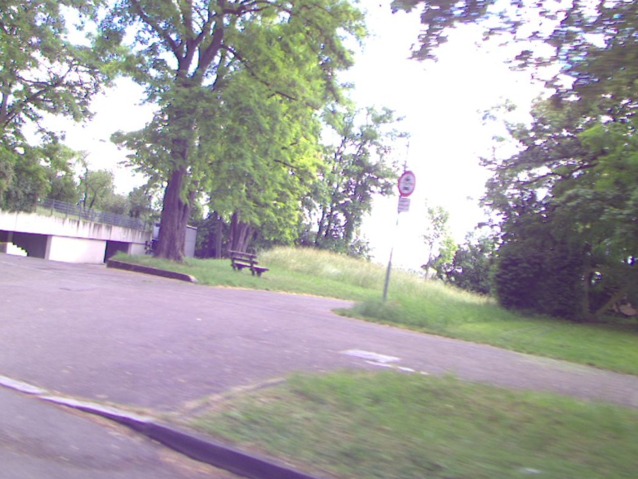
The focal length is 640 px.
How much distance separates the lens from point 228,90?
18794 millimetres

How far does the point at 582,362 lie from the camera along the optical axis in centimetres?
1130

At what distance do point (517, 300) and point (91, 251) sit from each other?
3805cm

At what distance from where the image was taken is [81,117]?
1374 inches

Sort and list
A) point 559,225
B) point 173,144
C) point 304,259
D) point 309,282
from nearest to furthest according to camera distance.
point 173,144
point 559,225
point 309,282
point 304,259

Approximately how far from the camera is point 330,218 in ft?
189

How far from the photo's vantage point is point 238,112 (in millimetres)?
19674

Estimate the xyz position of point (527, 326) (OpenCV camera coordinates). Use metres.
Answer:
(5.21, 2.10, 16.67)

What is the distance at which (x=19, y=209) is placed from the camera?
37.2 metres

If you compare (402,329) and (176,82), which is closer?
(402,329)

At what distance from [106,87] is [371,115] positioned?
107 feet

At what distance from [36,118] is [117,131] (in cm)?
1282

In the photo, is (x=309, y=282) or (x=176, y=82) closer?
(x=176, y=82)

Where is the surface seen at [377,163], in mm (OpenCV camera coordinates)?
(5210, -6556, 58401)

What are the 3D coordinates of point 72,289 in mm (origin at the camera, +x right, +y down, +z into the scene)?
(-4265, 840, 10867)

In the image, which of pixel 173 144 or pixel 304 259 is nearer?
pixel 173 144

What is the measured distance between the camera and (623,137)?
1741 centimetres

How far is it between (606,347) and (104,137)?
2329 cm

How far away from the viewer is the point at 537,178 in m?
21.8

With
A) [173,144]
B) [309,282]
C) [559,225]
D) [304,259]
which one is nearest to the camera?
[173,144]

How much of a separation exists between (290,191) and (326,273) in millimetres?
14794

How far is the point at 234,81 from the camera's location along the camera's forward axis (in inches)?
815

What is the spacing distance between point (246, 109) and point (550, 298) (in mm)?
10852
